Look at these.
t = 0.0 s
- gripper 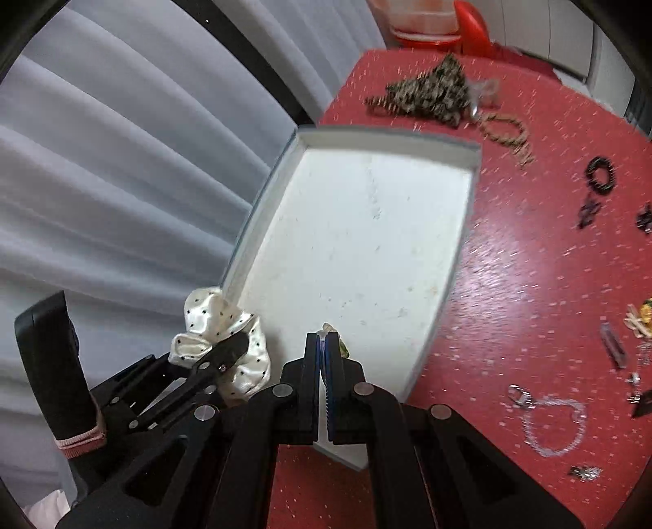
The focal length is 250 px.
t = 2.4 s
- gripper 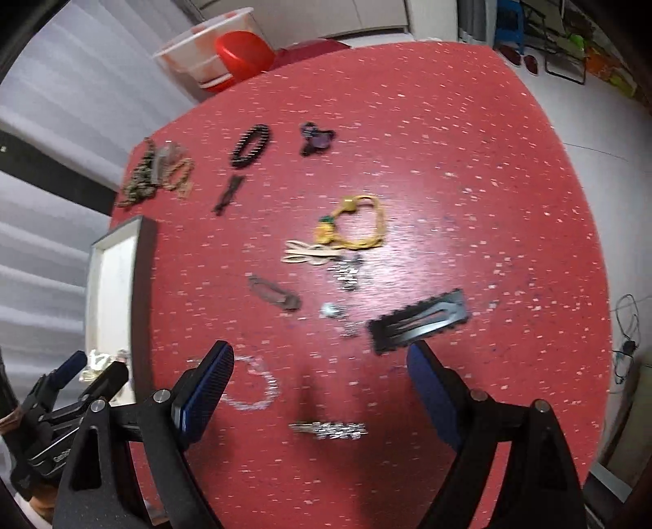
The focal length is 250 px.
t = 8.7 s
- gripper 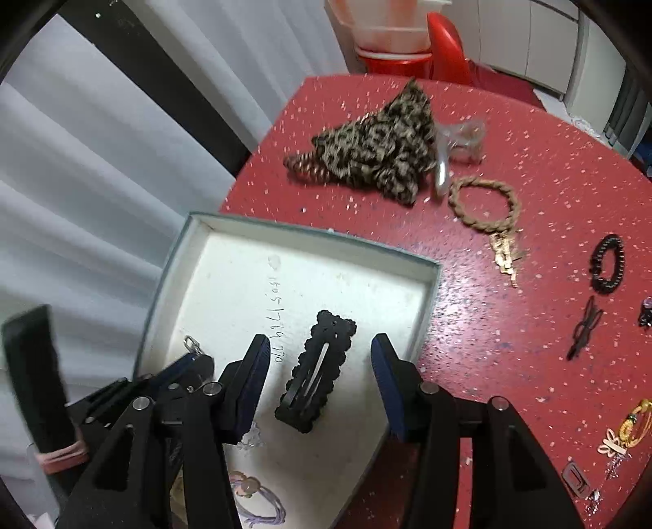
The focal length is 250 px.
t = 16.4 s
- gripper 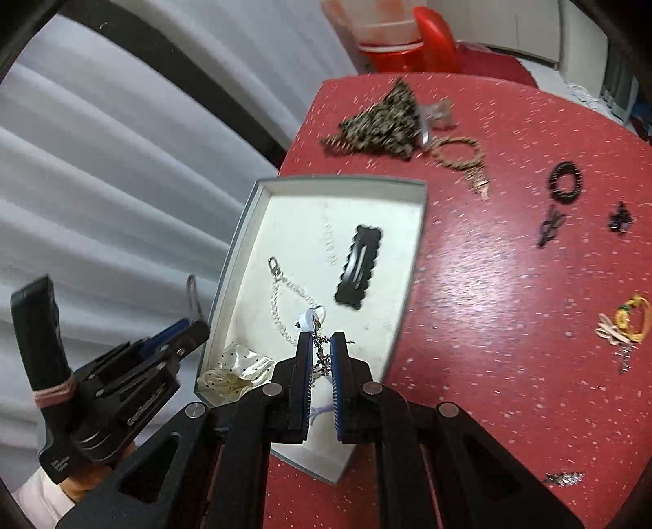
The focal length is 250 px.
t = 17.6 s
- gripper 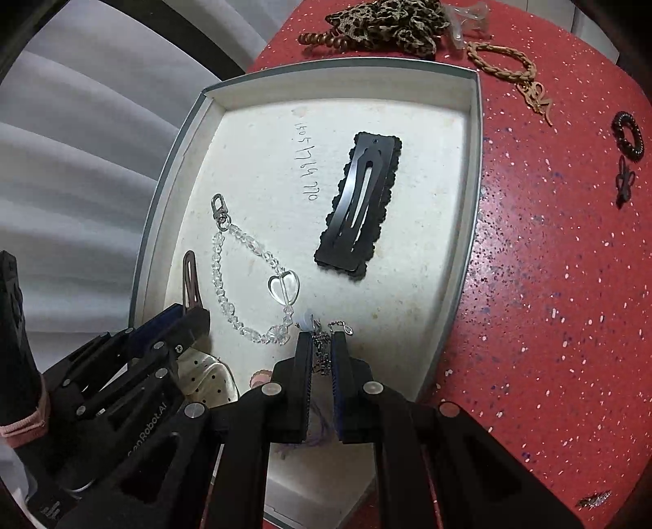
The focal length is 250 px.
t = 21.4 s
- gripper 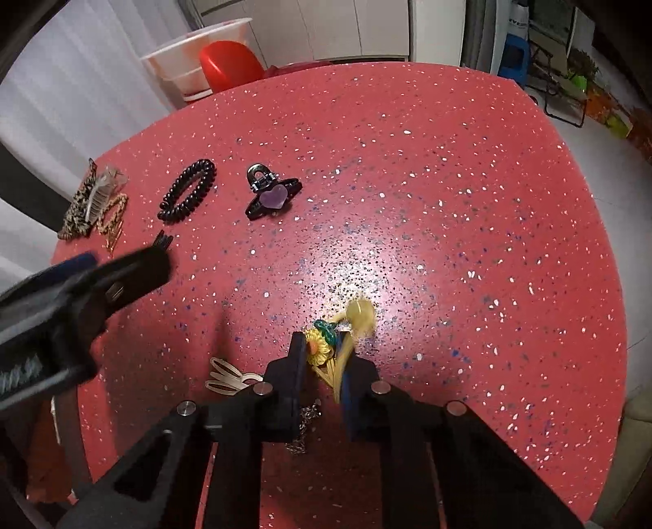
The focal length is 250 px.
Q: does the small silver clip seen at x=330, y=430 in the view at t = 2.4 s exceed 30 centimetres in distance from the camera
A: no
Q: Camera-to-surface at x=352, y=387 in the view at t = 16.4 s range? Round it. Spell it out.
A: eight centimetres
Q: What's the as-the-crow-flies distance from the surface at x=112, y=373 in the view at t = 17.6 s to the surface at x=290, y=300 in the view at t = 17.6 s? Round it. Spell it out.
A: fourteen centimetres
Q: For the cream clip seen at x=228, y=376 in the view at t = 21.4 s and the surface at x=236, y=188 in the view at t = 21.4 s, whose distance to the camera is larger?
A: the surface at x=236, y=188 in the view at t = 21.4 s
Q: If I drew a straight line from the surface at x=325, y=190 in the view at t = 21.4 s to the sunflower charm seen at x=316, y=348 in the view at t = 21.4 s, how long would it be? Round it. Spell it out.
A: ten centimetres
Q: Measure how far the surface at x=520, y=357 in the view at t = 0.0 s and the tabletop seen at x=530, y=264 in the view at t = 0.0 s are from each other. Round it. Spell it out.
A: eight centimetres
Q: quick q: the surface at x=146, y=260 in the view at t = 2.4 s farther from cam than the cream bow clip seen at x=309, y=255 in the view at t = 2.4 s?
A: yes
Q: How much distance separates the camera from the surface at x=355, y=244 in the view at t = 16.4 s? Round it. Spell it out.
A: twenty-five centimetres
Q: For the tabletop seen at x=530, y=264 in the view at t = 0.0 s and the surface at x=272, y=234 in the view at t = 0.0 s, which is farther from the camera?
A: the surface at x=272, y=234 in the view at t = 0.0 s
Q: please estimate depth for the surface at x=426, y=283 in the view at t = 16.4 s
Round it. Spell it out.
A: twenty-two centimetres
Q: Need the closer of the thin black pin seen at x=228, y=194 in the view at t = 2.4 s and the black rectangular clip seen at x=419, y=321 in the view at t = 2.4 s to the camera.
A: the black rectangular clip
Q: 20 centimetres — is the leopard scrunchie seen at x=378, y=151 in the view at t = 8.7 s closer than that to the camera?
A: yes
